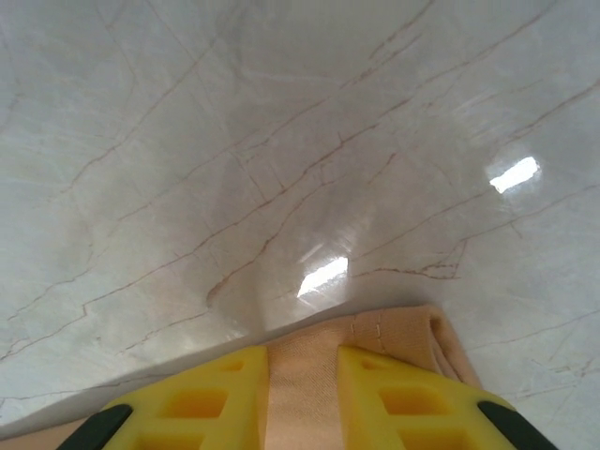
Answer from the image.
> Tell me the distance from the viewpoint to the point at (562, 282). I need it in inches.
3.1 inches
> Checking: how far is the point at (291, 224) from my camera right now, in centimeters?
7.7 centimeters
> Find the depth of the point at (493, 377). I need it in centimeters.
9.4 centimeters
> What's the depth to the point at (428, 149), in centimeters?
6.6 centimeters
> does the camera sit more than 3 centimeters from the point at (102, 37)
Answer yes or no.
Yes
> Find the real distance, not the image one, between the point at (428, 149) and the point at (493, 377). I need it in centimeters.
6.6 centimeters
